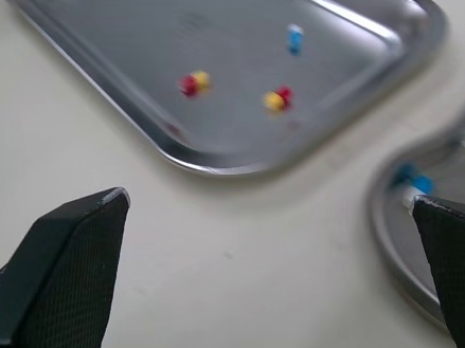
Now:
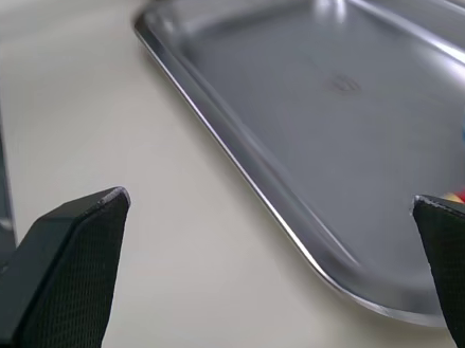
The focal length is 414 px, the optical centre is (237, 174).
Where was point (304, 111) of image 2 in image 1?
[163, 46]
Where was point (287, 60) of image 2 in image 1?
[147, 5]
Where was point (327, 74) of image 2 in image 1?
[182, 13]
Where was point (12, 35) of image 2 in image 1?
out of view
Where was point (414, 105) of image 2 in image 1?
[251, 30]
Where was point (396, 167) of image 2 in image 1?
[235, 79]
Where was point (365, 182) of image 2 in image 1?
[211, 93]
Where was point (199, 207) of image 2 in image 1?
[79, 132]
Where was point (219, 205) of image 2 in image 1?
[95, 127]
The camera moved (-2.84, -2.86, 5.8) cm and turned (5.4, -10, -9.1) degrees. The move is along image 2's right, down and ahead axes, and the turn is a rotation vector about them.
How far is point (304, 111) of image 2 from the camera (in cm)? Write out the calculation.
Match in image 1: (163, 46)
Lens distortion: small
Corrected for the turn = (163, 46) rotated by (-5.4, 10, 9.1) degrees = (254, 85)
Parallax in x = 254 - 304 = -50 px
Pixels from centre = 254 - 237 = 17 px
Depth = (focal length * move right - pixels from centre * move ahead) / parallax = (414 * (-2.84) - 17 * 5.8) / (-50) = (-1175.76 - 98.6) / (-50) = -1274.36 / (-50) = 25.5 cm
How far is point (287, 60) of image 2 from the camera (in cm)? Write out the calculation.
Match in image 1: (147, 5)
Lens distortion: small
Corrected for the turn = (147, 5) rotated by (-5.4, 10, 9.1) degrees = (245, 45)
Parallax in x = 245 - 287 = -42 px
Pixels from centre = 245 - 237 = 8 px
Depth = (focal length * move right - pixels from centre * move ahead) / parallax = (414 * (-2.84) - 8 * 5.8) / (-42) = (-1175.76 - 46.4) / (-42) = -1222.16 / (-42) = 29.1 cm
